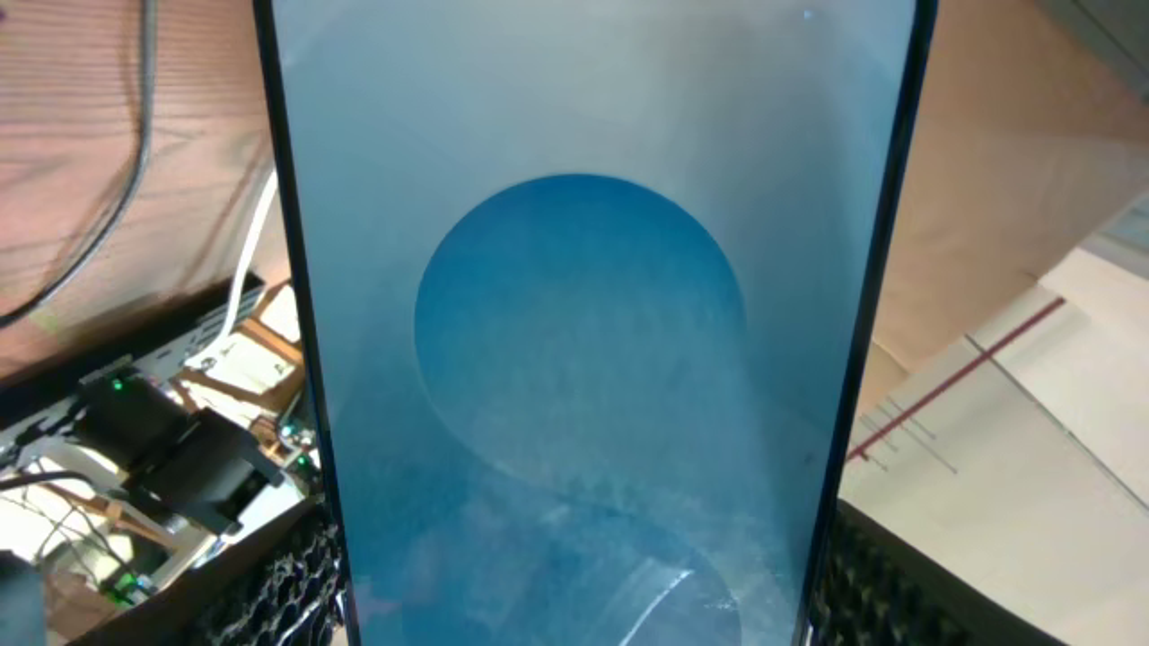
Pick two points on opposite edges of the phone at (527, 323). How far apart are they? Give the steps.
Physical size ≈ 7.5 cm
Edges: (302, 323), (871, 323)
Size in pixels = 871 - 302 = 569 px
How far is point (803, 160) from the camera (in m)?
0.07
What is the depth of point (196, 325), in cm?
54.9
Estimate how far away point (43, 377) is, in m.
0.43
